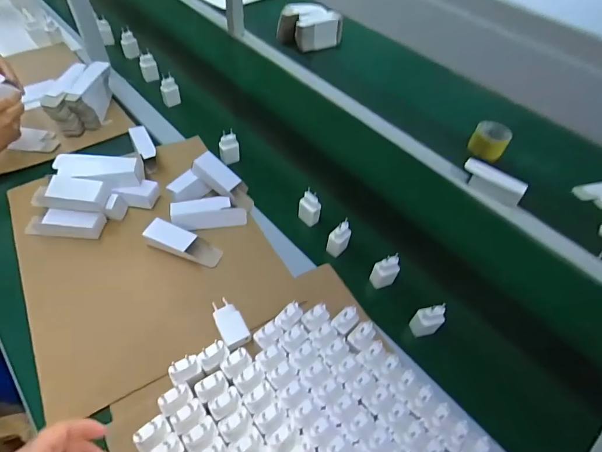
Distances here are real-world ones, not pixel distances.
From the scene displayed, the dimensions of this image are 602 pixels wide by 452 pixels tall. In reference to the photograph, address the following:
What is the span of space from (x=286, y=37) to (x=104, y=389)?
3.595 feet

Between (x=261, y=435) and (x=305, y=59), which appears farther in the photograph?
(x=305, y=59)

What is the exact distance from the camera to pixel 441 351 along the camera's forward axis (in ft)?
2.51

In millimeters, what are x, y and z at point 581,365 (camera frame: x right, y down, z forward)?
(491, 244, 629)

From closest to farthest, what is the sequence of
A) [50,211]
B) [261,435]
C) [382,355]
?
[261,435] < [382,355] < [50,211]

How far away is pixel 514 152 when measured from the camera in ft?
3.83

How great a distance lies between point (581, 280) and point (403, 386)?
561 millimetres

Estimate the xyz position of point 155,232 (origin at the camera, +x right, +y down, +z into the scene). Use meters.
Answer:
(-0.252, 0.012, 0.622)

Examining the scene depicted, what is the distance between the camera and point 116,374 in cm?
51.9

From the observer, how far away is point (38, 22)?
1008mm

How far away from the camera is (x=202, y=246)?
64.1 cm

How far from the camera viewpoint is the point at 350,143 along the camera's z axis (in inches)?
41.09

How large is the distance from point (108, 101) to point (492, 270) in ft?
3.04

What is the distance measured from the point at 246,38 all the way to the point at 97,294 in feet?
3.20

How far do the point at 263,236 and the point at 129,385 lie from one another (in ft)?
1.04

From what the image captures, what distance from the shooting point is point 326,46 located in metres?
1.18

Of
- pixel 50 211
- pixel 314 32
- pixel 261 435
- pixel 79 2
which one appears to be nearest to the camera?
pixel 261 435

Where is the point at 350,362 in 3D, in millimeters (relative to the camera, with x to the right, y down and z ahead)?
(66, 184, 485)

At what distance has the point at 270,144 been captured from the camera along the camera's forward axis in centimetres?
127.6

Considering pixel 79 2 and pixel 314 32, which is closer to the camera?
pixel 79 2

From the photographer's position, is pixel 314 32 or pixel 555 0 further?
pixel 314 32

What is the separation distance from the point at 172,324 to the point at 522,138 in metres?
1.14

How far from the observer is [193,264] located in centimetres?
61.7
